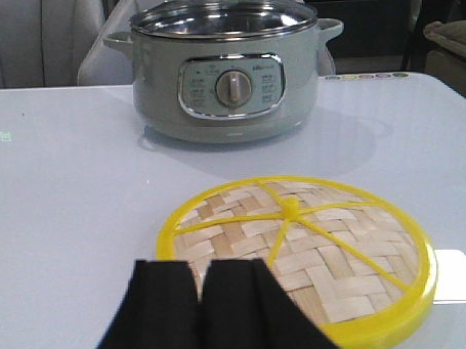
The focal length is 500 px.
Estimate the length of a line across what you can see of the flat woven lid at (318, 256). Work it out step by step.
Actual span ≈ 21.7 cm
Edges: (190, 200), (431, 305)
Apparent span = √((431 − 190)² + (305 − 200)²) = 263 px
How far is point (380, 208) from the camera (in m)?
0.438
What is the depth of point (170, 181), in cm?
55.1
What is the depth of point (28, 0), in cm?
147.4
